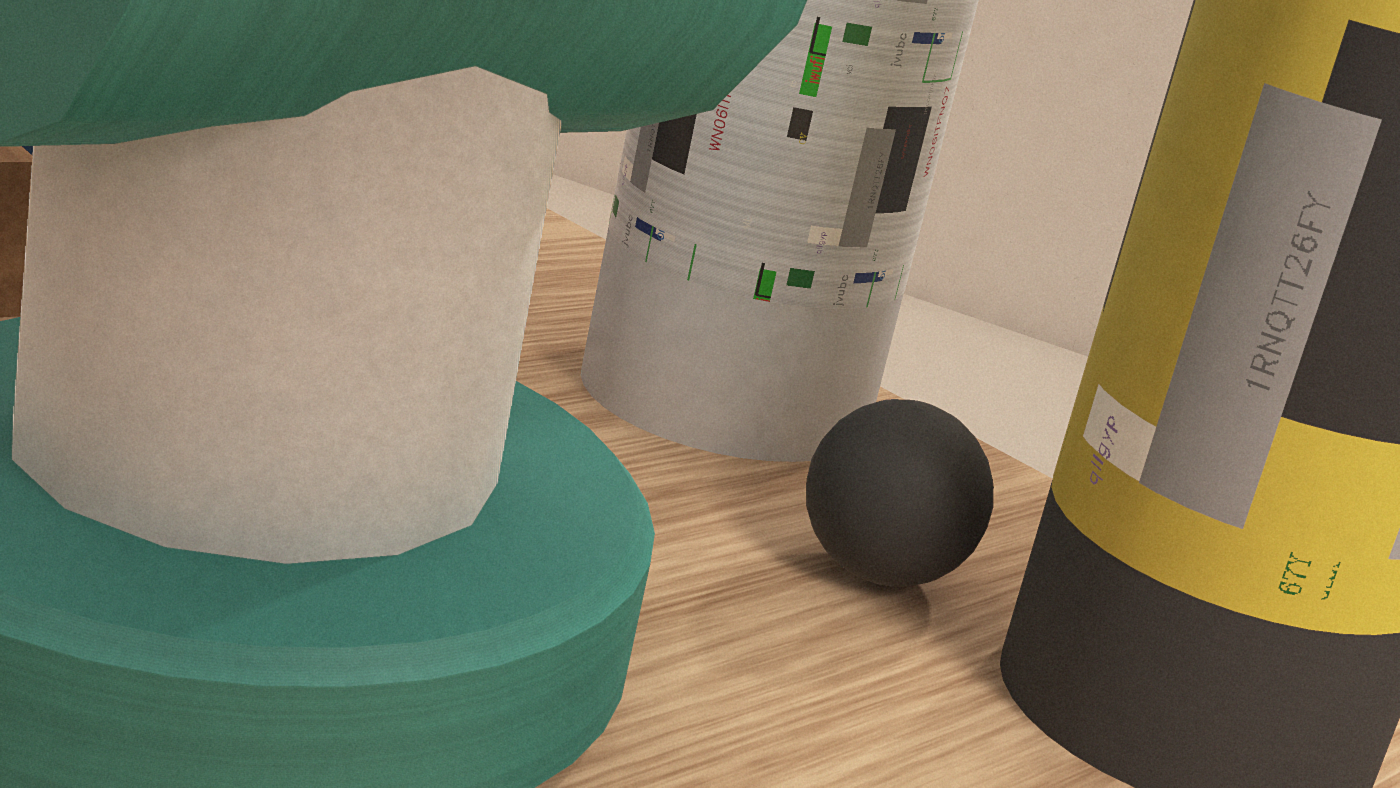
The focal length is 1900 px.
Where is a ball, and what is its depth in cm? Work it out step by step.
Position in the image: (899, 492)
Edges: (806, 493), (993, 493)
Apparent span = 993 - 806 = 187 px
Actual span ~ 3.9 cm
Distance from the camera = focal length * actual span / apparent span = 1900 * 3.9 / 187 = 39.6 cm
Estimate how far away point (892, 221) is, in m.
0.45
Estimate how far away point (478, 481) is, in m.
0.31
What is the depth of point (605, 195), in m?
3.77
